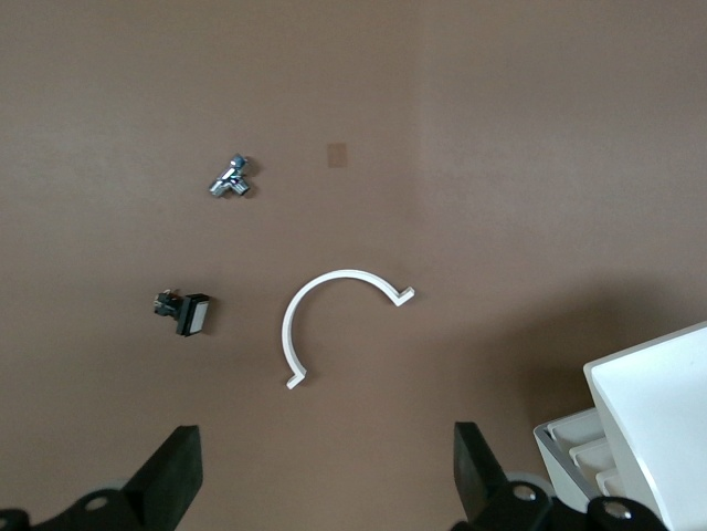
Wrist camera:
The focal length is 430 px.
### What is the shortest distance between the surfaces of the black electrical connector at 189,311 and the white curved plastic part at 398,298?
0.096 m

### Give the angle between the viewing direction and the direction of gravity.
5°

